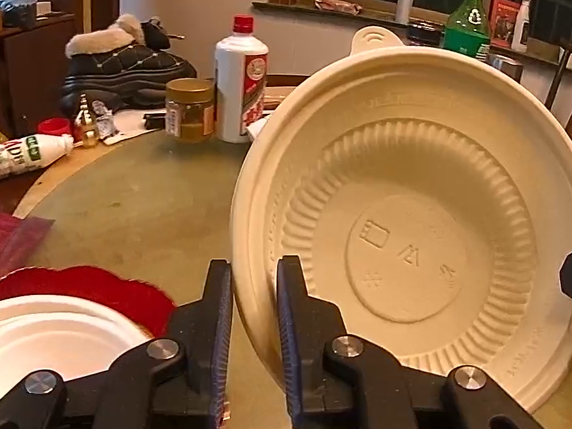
Q1. Range to the cream disposable plate located at (429,198)? Answer in millimetres. A rough figure will do. Say it as you would aloud.
A1. one hundred sixty-four millimetres

Q2. What is the longest measurement of the white bottle located at (240,56)? Answer in millimetres. A rough figure will do. Say it as you would aloud.
A2. one hundred eighty-nine millimetres

Q3. For a 30 millimetres opening, is the jar located at (190,97) narrow enough? True or false?
A3. false

Q4. How much jaw opening does the white bottle located at (240,56) require? Answer in millimetres. A rough figure will do. Say it as you would aloud.
A4. seventy-four millimetres

Q5. Estimate how far from the lens the white bottle located at (240,56) is. Answer in millimetres. A rough figure will do. Say it as you would aloud.
A5. five hundred fifty-one millimetres

Q6. Range to the jar located at (190,97)? Answer in millimetres. A rough figure will do. Say it as you would aloud.
A6. five hundred sixty-four millimetres

